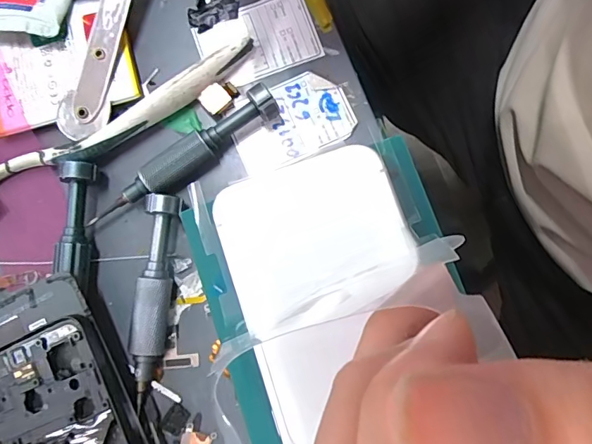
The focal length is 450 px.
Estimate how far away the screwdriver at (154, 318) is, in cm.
20.9
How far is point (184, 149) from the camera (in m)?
0.21
